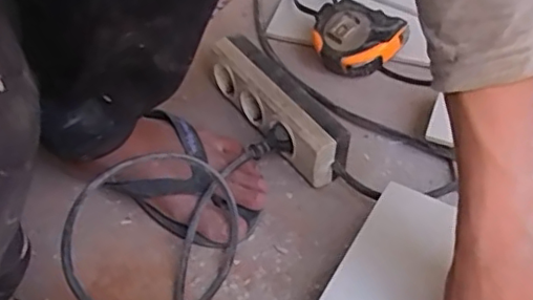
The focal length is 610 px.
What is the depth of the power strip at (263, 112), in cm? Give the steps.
Endpoints: (215, 43), (333, 163)
Actual size ≈ 17.1 cm
Size in the image = √((333 - 215)² + (163 - 43)²) = 168 px
Depth = focal length × actual size / size in the image = 610 × 17.1 / 168 = 62.1 cm
